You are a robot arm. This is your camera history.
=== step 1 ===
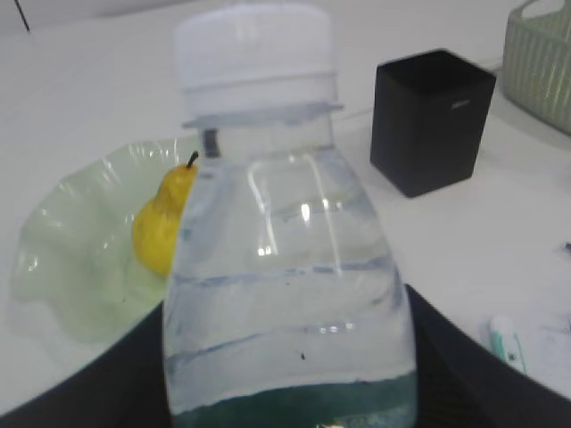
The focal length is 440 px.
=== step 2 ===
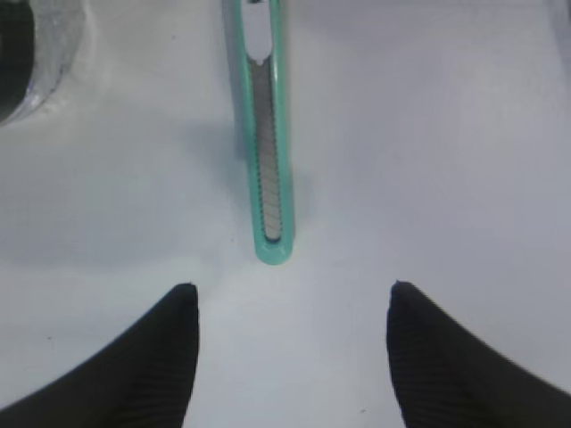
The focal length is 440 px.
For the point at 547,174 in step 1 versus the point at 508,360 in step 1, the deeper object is the point at 547,174 in step 1.
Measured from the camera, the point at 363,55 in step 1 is 66 centimetres away.
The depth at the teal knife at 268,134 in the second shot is 15 centimetres.
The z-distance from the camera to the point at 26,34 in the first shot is 84 centimetres.
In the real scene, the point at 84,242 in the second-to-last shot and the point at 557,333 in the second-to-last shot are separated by 36 centimetres, point to point.
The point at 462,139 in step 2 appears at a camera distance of 16 centimetres.
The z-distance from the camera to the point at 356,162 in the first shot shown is 46 centimetres.
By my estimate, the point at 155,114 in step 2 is 16 centimetres from the camera.
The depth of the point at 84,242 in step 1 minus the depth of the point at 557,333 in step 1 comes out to 7 centimetres.
